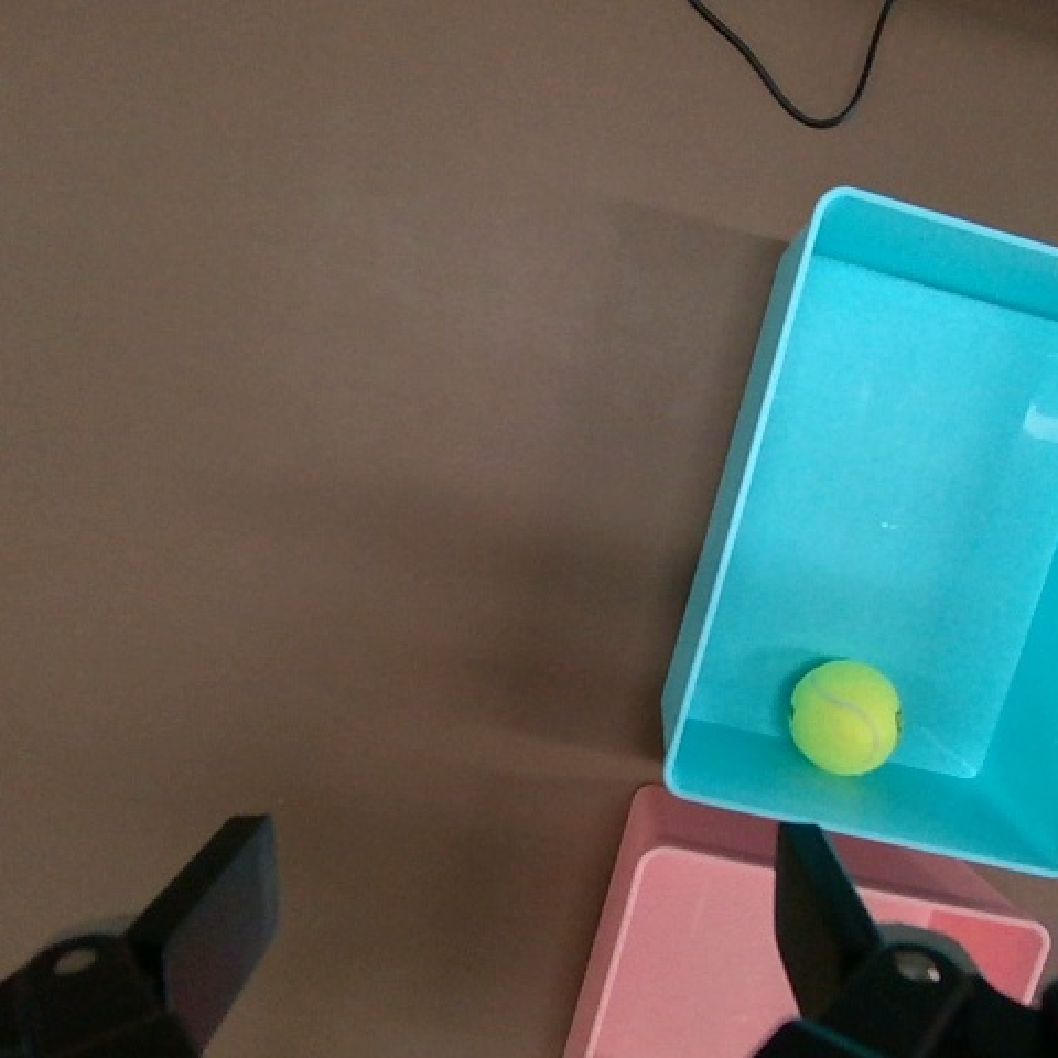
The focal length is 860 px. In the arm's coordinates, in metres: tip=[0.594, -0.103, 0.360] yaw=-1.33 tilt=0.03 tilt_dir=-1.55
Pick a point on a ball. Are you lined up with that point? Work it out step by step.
Ball: pixel (845, 706)
Where the gripper would land: (547, 556)
Gap right in the image ≈ 0.174 m
Gap up in the image ≈ -0.086 m
Image right, in the arm's axes = (cos(yaw), sin(yaw)) = (cos(-1.33), sin(-1.33)) = (0.238, -0.971)
Image up, in the arm's axes = (-sin(yaw), cos(yaw)) = (0.971, 0.238)
Move = gap right × image right + gap up × image up = 0.174 × (0.238, -0.971) + (-0.086) × (0.971, 0.238) = (-0.042, -0.189) m
Target = tip + move = (0.594, -0.103) + (-0.042, -0.189) = (0.552, -0.292) m
Length of the move = √((-0.042)² + (-0.189)²) = 0.194 m
Lined up (within 0.02 m)? 0.194 ≥ 0.02, so no
